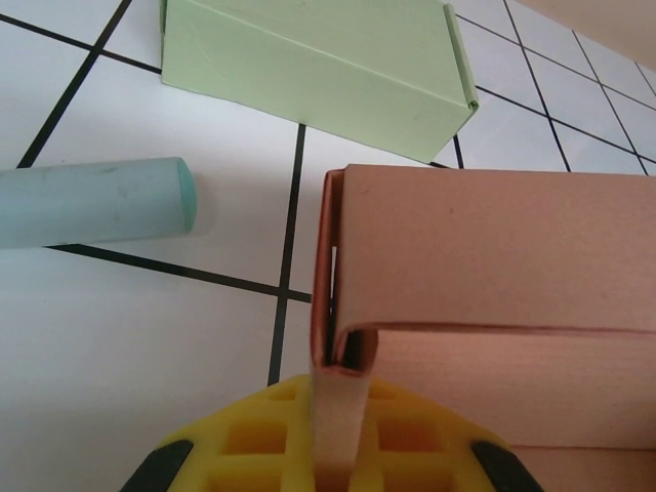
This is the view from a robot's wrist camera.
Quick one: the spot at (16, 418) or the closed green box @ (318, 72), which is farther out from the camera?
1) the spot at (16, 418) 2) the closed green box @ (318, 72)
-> 2) the closed green box @ (318, 72)
